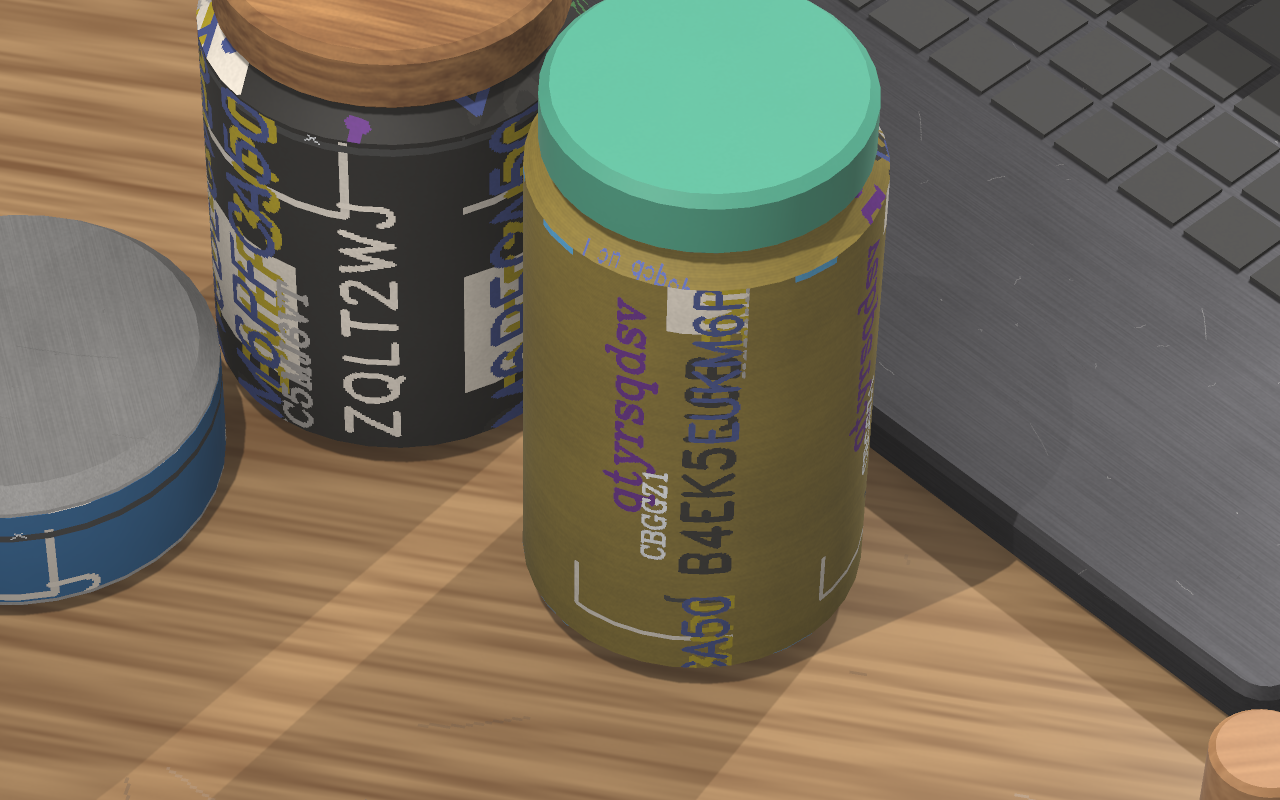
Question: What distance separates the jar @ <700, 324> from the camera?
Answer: ~0.885 m

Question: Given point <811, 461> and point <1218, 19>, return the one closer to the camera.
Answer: point <811, 461>

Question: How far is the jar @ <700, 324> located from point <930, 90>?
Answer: ~0.196 m

